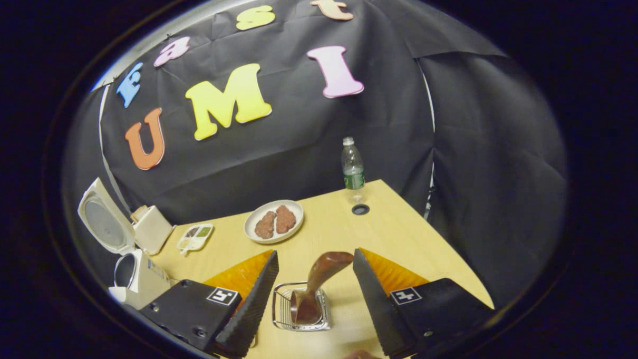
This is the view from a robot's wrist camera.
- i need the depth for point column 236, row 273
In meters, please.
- Approximately 0.089 meters.
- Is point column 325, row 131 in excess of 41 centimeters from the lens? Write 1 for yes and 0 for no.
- 1
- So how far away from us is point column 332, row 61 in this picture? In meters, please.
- Looks like 0.537 meters.
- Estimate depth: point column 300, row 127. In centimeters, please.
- Somewhere near 61.8 centimeters.
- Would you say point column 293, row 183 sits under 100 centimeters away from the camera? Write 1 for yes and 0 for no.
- 1
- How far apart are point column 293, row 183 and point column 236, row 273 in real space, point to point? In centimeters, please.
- approx 60.3 centimeters
